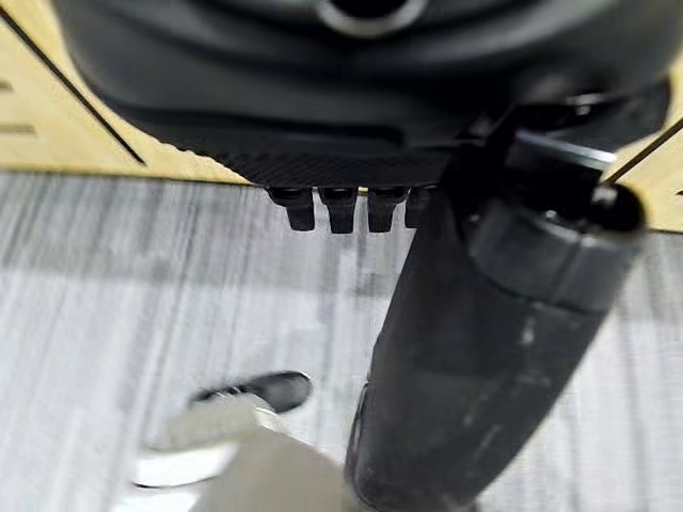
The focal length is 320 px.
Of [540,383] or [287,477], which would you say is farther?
[287,477]

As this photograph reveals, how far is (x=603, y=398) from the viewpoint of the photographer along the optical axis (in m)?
0.59

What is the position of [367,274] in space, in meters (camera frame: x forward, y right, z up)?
(0.638, 0.019, -0.010)

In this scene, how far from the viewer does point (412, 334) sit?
2.56 inches

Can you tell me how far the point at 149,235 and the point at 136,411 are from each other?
0.32 m

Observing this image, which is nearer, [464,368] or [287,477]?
[464,368]

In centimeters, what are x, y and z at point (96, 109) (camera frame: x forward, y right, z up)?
(44.0, -35.7, 21.9)

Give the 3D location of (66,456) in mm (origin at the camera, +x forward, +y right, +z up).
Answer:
(522, -475, -303)

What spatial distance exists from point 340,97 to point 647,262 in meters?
0.87

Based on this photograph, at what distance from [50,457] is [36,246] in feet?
1.27

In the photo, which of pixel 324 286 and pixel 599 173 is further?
pixel 324 286

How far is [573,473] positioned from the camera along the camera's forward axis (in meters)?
0.55

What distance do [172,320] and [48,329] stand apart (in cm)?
22.1

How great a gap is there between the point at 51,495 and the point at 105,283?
35.1 cm

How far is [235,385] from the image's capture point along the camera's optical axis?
1.848 feet

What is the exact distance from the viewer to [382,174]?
75 mm

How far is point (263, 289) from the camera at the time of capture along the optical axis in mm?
619

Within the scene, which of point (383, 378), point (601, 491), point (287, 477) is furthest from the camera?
point (601, 491)

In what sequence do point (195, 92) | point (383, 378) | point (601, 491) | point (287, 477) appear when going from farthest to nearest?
point (601, 491) → point (287, 477) → point (383, 378) → point (195, 92)

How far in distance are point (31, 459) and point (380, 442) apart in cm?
74.2

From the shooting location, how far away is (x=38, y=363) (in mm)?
564

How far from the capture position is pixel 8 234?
24.88 inches

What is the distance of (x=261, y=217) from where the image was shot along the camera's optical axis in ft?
2.18
